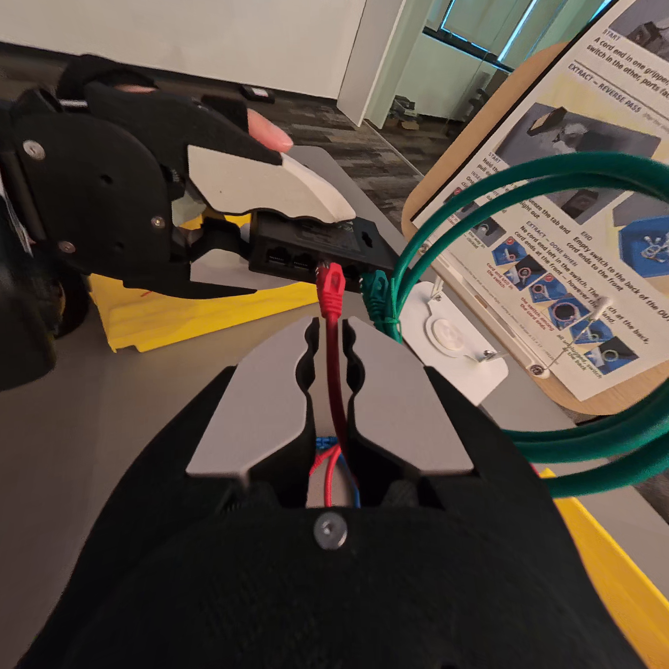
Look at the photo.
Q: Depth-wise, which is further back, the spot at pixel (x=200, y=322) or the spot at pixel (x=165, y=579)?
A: From the camera's viewpoint, the farther of the spot at pixel (x=200, y=322) and the spot at pixel (x=165, y=579) is the spot at pixel (x=200, y=322).
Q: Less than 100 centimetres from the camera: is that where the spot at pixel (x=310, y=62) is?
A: Nope
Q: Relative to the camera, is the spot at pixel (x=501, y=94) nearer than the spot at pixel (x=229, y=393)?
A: Nope
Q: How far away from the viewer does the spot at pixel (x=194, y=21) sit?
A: The camera is separated from the spot at pixel (x=194, y=21) by 197.1 centimetres.
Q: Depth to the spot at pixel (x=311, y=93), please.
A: The distance between the camera and the spot at pixel (x=311, y=93) comes out to 280.6 centimetres.
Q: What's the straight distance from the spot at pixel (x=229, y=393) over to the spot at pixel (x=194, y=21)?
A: Between the spot at pixel (x=229, y=393) and the spot at pixel (x=194, y=21), the distance is 306.2 centimetres.
